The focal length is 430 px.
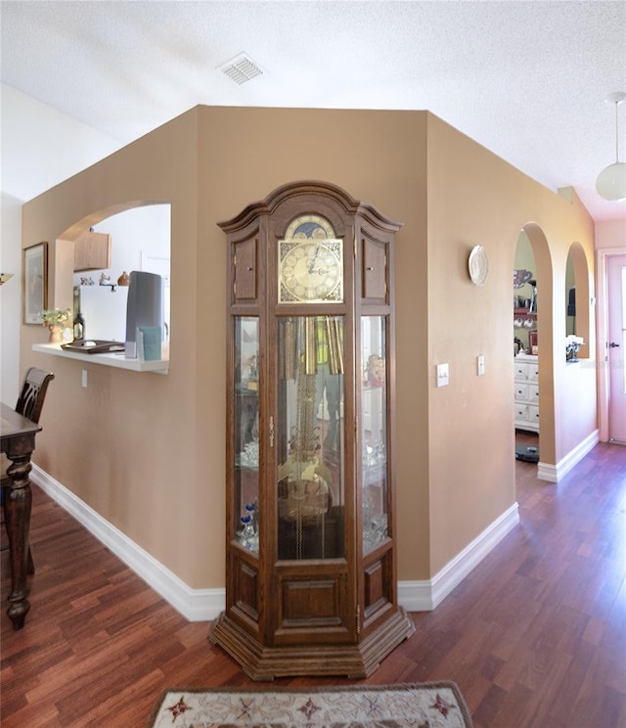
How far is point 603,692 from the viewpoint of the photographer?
64.7 inches

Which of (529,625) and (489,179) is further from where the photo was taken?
(489,179)

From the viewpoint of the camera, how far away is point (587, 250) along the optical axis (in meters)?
4.65

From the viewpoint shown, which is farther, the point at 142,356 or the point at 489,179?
the point at 489,179

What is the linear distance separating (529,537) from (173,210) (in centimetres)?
299

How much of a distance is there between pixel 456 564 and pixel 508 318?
160cm

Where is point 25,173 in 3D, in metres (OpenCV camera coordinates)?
(-2.54, -1.68, 3.78)

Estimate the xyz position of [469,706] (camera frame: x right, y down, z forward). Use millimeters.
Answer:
(577, 1268, 1579)

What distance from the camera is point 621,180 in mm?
2799

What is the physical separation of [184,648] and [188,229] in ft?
6.25

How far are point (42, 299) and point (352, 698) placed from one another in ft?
11.9

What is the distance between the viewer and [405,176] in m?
2.05

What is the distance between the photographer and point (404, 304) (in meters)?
2.08

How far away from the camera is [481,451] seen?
2600mm

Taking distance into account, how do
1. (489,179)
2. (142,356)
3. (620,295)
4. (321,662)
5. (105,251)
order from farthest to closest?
1. (620,295)
2. (105,251)
3. (489,179)
4. (142,356)
5. (321,662)

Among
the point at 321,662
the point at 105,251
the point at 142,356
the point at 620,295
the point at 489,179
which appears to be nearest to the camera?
the point at 321,662

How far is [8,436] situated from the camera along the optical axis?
197 centimetres

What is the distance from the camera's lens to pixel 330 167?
6.64 ft

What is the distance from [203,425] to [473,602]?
1649mm

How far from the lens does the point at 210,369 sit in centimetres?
204

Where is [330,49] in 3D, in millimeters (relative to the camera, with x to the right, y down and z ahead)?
(102, -1868, 2537)

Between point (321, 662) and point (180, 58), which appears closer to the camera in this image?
point (321, 662)

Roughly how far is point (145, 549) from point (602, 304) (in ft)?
17.2
